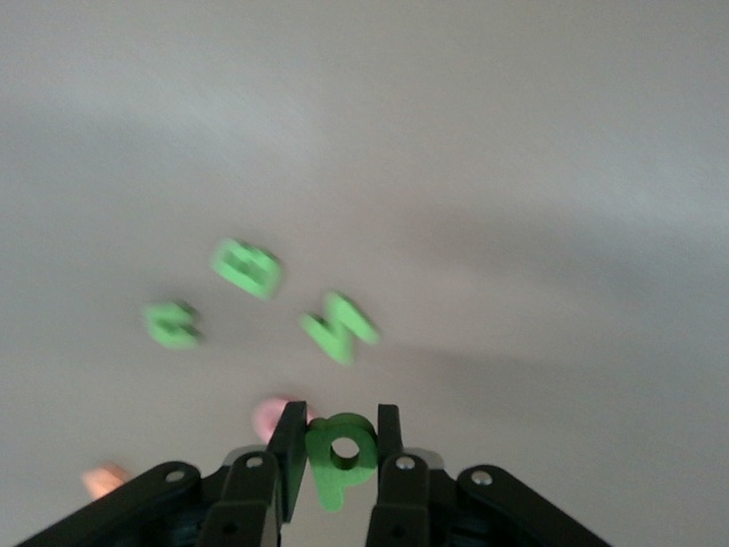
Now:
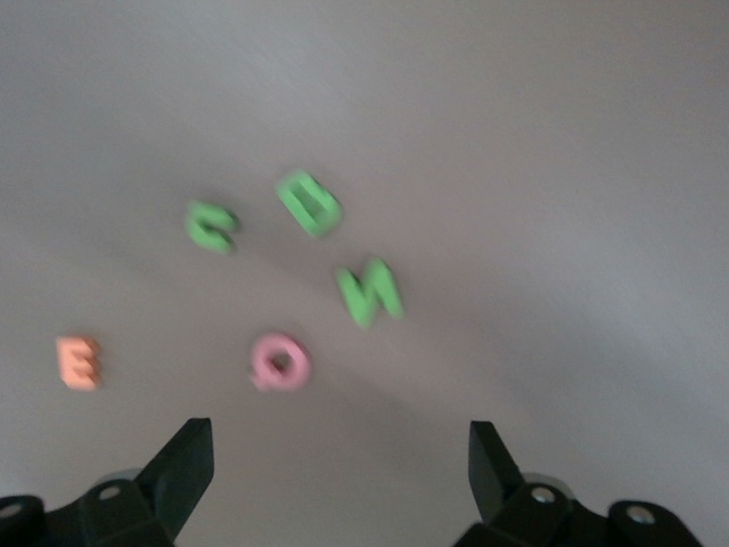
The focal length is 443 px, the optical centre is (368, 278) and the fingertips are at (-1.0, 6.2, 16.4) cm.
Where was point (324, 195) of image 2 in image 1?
[257, 254]
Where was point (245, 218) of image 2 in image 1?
[198, 303]
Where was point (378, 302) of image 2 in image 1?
[350, 333]
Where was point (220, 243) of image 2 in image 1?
[185, 338]
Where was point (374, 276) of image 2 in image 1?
[335, 311]
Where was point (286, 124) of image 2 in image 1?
[196, 203]
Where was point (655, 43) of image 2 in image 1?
out of view
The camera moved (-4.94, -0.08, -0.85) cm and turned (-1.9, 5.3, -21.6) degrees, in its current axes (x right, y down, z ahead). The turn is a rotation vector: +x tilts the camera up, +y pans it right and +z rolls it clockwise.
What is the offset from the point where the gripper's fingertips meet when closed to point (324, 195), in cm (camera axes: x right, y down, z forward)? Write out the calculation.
Match in image 1: (257, 254)
Lens distortion: small
Without the rotation = (257, 254) rotated by (1.9, -5.3, 21.6) degrees = (233, 191)
Shift in x = 233 - 324 = -91 px
Pixels from centre = 233 - 368 = -135 px
Depth = (focal length · move right - pixels from centre · move ahead) / shift = (443 · (-4.94) - (-135) · (-0.85)) / (-91) = (-2188.42 - 114.75) / (-91) = -2303.17 / (-91) = 25.3 cm
Right of the camera = (x - centre x) · depth / focal length = (324 - 368) · 25.3 / 443 = -2.5 cm
Down from the camera = (y - centre y) · depth / focal length = (195 - 278) · 25.3 / 443 = -4.7 cm
Offset = (right, down, depth) - fingertips = (-2.5, -4.7, 25.3) - (-1.0, 6.2, 16.4) = (-1.5, -10.9, 8.9) cm
Between the fingers? no
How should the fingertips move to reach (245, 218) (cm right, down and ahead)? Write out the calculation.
Match in image 1: (198, 303)
Lens distortion: small
Without the rotation = (198, 303) rotated by (1.9, -5.3, 21.6) degrees = (156, 214)
Shift in x = 156 - 245 = -89 px
Pixels from centre = 156 - 368 = -212 px
Depth = (focal length · move right - pixels from centre · move ahead) / shift = (443 · (-4.94) - (-212) · (-0.85)) / (-89) = (-2188.42 - 180.2) / (-89) = -2368.62 / (-89) = 26.6 cm
Right of the camera = (x - centre x) · depth / focal length = (245 - 368) · 26.6 / 443 = -7.4 cm
Down from the camera = (y - centre y) · depth / focal length = (218 - 278) · 26.6 / 443 = -3.6 cm
Offset = (right, down, depth) - fingertips = (-7.4, -3.6, 26.6) - (-1.0, 6.2, 16.4) = (-6.4, -9.8, 10.2) cm
Between the fingers? no
